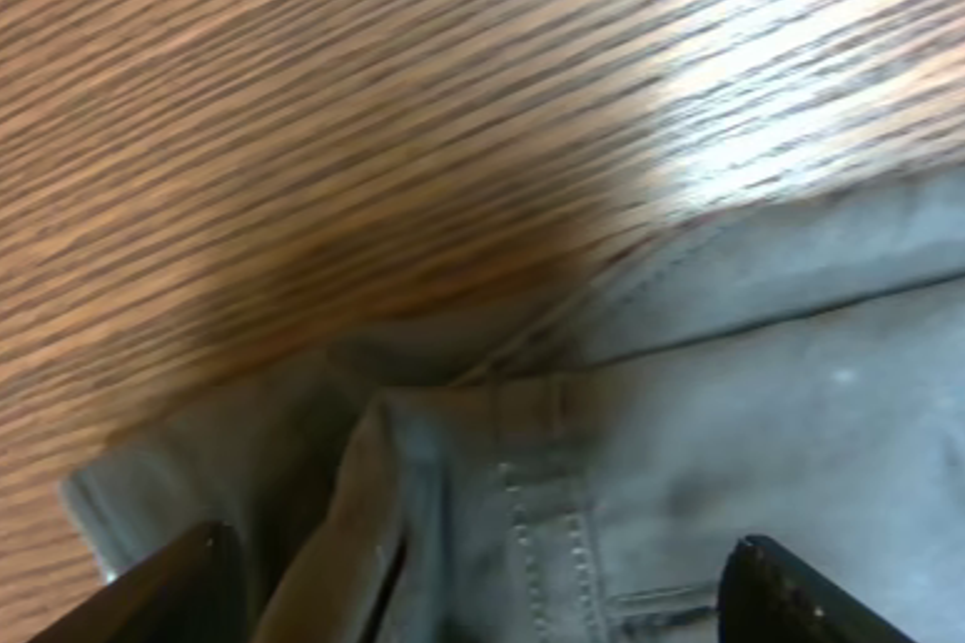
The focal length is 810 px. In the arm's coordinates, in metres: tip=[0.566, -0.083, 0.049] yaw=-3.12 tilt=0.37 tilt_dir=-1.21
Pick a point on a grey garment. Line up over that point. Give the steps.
Grey garment: pixel (888, 387)
Going straight down, the gripper lands at: (518, 448)
Offset right in the image: about 0.061 m
Offset up in the image: about 0.013 m
Image right, in the arm's axes = (cos(yaw), sin(yaw)) = (cos(-3.12), sin(-3.12)) = (-1.000, -0.022)
Image up, in the arm's axes = (-sin(yaw), cos(yaw)) = (0.022, -1.000)
Move = offset right * image right + offset up * image up = 0.061 * (-1.000, -0.022) + 0.013 * (0.022, -1.000) = (-0.061, -0.014) m
Goal = tip + move = (0.566, -0.083) + (-0.061, -0.014) = (0.505, -0.097) m
Length of the move = sqrt((-0.061)^2 + (-0.014)^2) = 0.063 m
Lined up before the move (within 0.02 m)? 0.063 >= 0.02, so no
